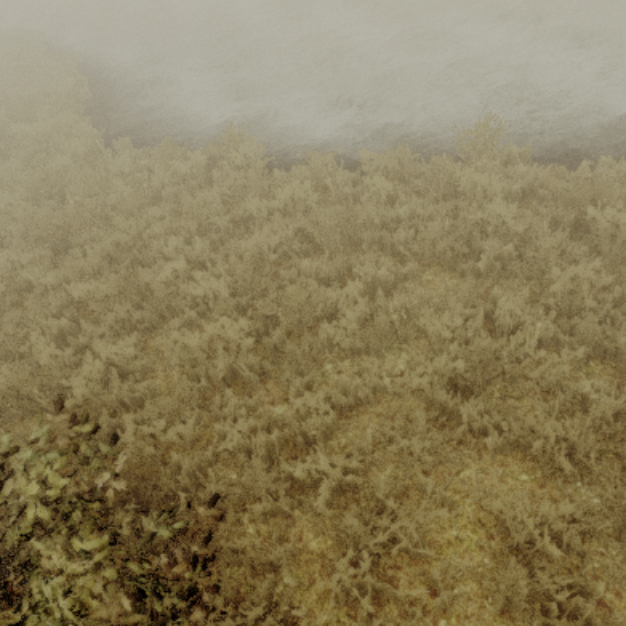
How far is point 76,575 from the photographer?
7.67 feet

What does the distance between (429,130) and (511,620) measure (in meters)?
7.52

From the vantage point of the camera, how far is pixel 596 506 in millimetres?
3746

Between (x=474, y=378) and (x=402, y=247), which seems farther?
(x=402, y=247)

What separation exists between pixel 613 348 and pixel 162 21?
19.9m

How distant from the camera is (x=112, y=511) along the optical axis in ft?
13.4

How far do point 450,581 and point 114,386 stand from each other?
3.53 metres

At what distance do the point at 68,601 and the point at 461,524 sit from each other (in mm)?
2974

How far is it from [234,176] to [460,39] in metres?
7.54

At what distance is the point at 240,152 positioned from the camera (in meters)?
8.09

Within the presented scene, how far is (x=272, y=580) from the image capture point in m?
3.86

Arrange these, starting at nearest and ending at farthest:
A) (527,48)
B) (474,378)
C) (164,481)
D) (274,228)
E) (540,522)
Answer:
1. (540,522)
2. (164,481)
3. (474,378)
4. (274,228)
5. (527,48)

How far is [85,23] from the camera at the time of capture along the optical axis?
68.9 ft

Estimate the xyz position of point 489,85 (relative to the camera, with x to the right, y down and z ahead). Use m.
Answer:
(3.31, -4.34, 10.04)

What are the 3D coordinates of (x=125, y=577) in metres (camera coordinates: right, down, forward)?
(-1.00, 1.40, 2.65)

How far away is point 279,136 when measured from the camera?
32.1 feet

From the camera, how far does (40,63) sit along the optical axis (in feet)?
53.2

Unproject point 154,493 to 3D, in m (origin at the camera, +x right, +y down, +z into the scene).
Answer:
(-1.40, 1.58, 4.40)

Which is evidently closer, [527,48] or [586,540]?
[586,540]

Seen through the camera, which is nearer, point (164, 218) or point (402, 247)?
point (402, 247)

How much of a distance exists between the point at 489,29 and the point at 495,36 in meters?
0.49

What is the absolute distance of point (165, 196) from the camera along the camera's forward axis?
828 cm

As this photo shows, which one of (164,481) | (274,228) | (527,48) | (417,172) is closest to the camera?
(164,481)
